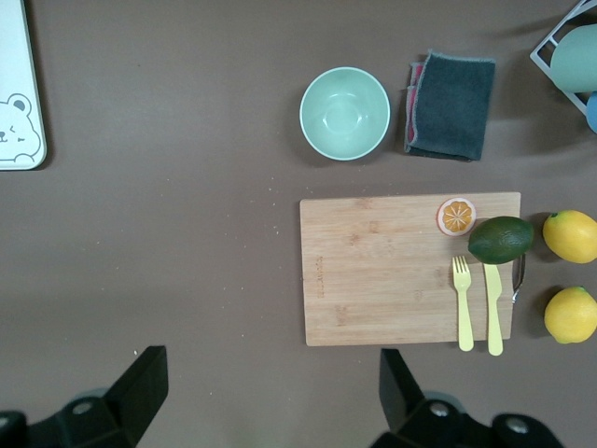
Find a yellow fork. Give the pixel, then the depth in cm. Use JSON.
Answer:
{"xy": [462, 301], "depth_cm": 56.1}

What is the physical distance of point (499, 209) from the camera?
53.6 cm

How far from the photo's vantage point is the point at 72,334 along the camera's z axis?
2.003 feet

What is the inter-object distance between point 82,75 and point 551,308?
79.3 centimetres

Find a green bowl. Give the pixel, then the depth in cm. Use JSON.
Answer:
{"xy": [344, 113], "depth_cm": 51.7}

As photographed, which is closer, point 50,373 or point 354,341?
point 354,341

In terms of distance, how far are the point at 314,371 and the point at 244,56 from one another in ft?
1.675

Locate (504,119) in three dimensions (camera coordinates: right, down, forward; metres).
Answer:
(0.299, -0.155, 0.526)

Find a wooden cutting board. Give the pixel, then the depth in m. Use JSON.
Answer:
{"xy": [409, 270], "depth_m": 0.558}

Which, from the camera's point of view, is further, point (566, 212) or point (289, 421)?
point (289, 421)

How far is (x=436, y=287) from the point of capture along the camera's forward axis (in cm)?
56.2

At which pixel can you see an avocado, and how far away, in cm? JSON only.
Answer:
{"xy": [502, 238], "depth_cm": 48.6}

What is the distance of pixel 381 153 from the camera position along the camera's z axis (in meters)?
0.540

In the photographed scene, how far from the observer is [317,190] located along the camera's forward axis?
0.553 metres

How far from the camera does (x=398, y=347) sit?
59.7 cm

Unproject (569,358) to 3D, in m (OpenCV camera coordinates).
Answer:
(0.446, 0.221, 0.593)

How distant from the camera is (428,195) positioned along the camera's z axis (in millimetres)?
537

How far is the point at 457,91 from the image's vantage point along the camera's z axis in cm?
50.4

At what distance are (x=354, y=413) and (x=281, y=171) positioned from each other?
0.434m

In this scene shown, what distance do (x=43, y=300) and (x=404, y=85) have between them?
2.208 feet
